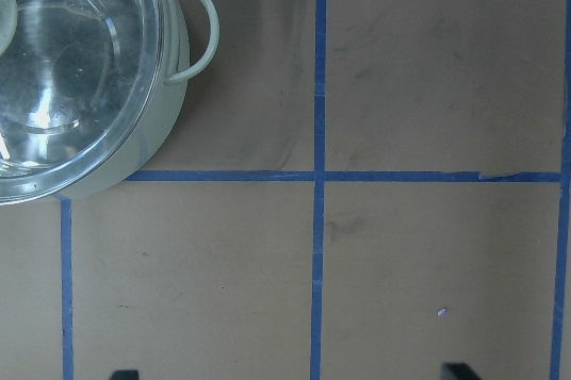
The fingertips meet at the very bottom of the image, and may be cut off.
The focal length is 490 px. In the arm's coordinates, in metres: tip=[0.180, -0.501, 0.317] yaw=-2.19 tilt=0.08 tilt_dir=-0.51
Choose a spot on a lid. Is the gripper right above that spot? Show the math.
Lid: at (11, 130)
Going straight down, the gripper lands at: (266, 249)
Error right in the picture ≈ -0.210 m
Error up in the picture ≈ 0.111 m
Picture right, in the arm's axes = (cos(yaw), sin(yaw)) = (cos(-2.19), sin(-2.19)) = (-0.580, -0.814)
Picture up, in the arm's axes = (-sin(yaw), cos(yaw)) = (0.814, -0.580)
Move = error right * picture right + error up * picture up = -0.210 * (-0.580, -0.814) + 0.111 * (0.814, -0.580) = (0.212, 0.107) m
New position = tip + move = (0.180, -0.501) + (0.212, 0.107) = (0.392, -0.394) m
Distance to move = sqrt(0.212^2 + 0.107^2) = 0.237 m
Lined up (within 0.02 m)? 0.237 >= 0.02, so no
